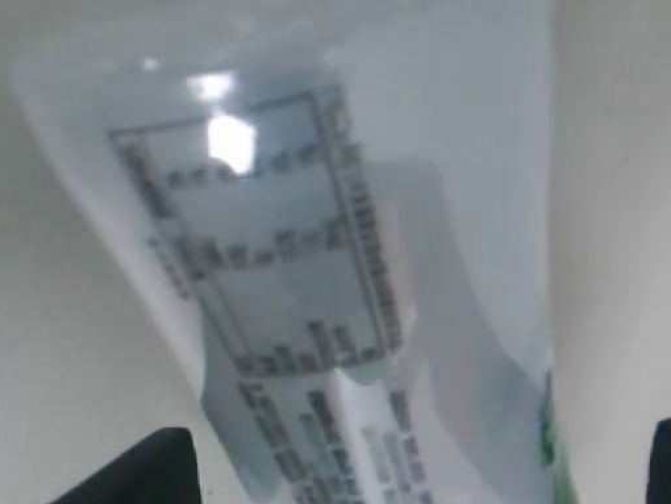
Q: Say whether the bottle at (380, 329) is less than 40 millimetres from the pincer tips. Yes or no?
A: no
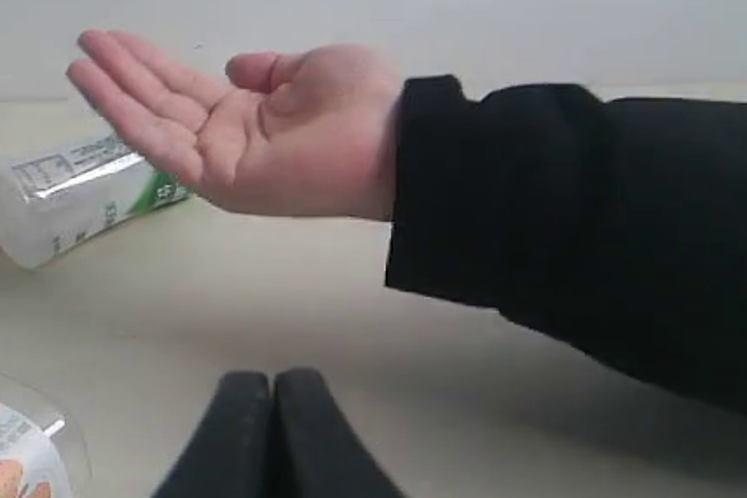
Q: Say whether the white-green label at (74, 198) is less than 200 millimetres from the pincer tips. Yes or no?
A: no
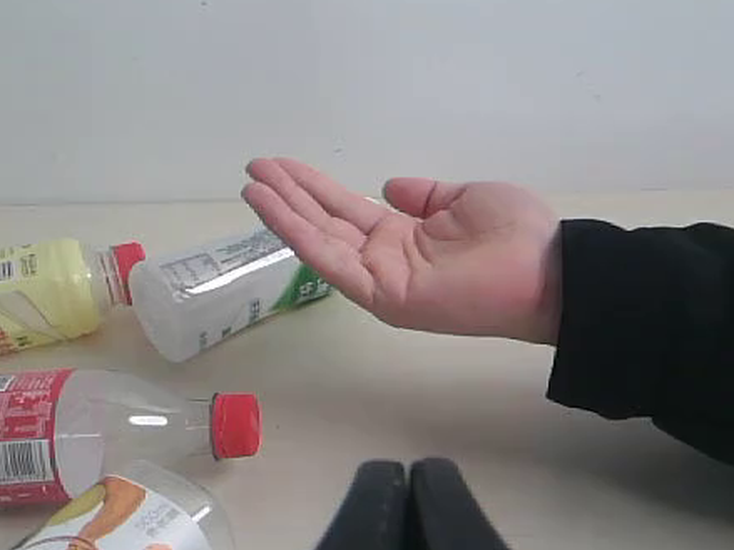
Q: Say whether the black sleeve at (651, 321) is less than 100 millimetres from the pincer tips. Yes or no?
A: no
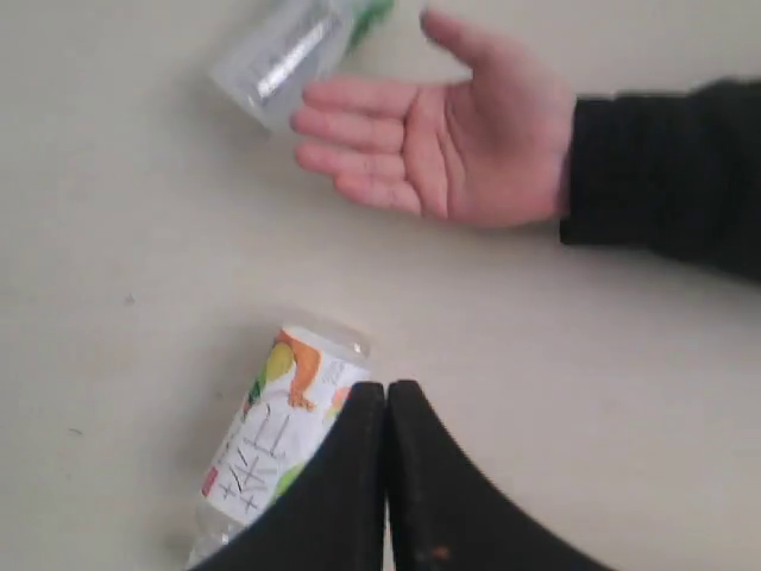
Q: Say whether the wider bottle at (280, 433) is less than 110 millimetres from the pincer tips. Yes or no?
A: no
